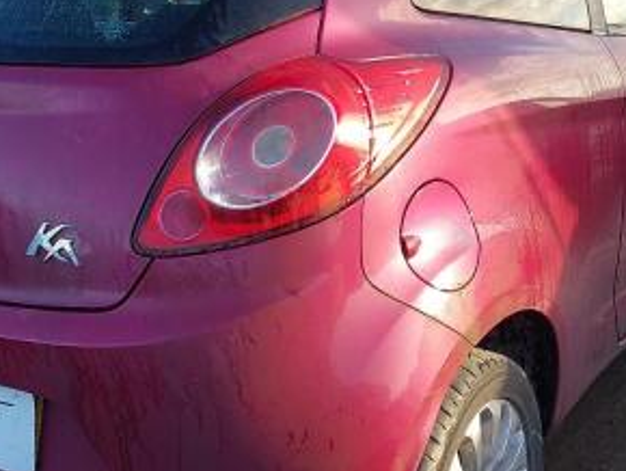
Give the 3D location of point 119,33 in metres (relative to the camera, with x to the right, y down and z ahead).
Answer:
(-0.33, -0.35, 1.93)

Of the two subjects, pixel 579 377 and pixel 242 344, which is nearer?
pixel 242 344

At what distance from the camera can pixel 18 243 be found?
6.05ft

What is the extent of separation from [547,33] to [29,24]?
1.10 meters

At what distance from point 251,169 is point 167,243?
17 cm

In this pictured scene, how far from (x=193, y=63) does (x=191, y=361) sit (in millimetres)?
489

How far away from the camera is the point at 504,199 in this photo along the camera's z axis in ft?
6.88

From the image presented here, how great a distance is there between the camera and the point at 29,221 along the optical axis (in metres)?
1.84

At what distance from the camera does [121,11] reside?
6.51 feet

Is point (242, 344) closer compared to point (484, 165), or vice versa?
point (242, 344)

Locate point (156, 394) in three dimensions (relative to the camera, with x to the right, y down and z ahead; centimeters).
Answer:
(-24, 25, 175)

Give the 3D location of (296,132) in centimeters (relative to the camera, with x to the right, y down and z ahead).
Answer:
(-3, -16, 178)

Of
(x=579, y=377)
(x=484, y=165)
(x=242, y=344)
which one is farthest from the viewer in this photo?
(x=579, y=377)

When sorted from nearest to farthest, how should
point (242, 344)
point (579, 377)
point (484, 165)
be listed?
1. point (242, 344)
2. point (484, 165)
3. point (579, 377)

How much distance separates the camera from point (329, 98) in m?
1.80

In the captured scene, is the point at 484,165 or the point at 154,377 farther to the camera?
the point at 484,165

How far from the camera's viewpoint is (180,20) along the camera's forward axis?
6.26 feet

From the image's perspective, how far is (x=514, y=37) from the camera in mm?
2311

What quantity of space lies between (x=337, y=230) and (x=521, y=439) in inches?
30.9

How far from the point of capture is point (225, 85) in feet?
5.96

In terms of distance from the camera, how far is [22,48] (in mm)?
1992

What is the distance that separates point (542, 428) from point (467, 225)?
69 centimetres

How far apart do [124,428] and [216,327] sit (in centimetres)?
23
